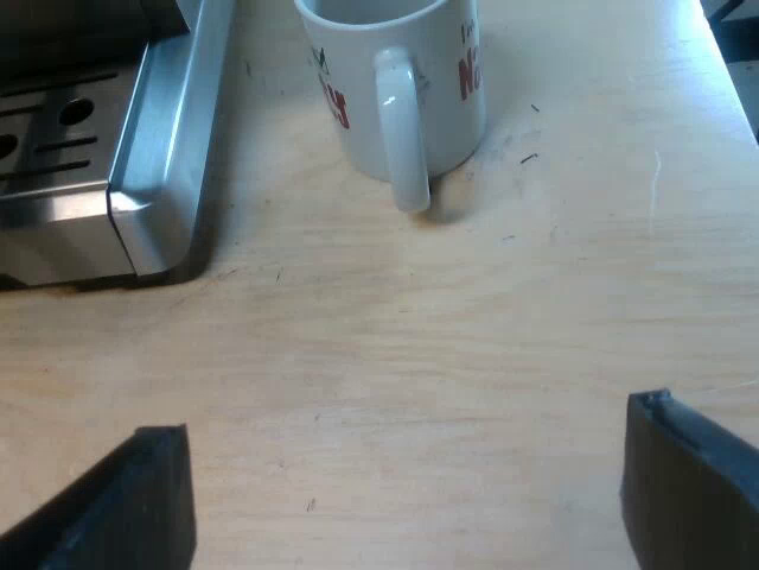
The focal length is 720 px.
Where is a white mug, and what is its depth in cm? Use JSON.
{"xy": [403, 84], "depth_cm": 30.3}
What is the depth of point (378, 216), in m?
0.369
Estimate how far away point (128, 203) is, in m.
0.327
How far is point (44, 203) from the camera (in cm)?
33.3
